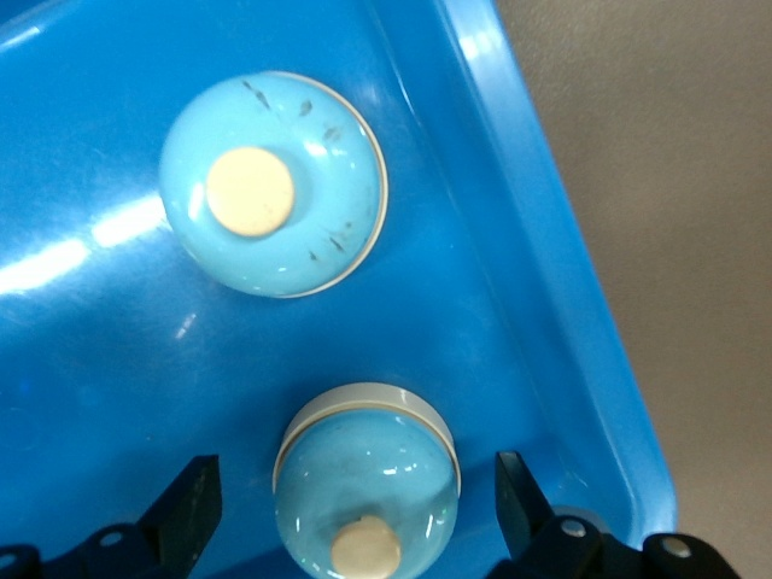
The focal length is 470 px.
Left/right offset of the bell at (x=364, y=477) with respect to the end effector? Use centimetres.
right: 0.4 cm
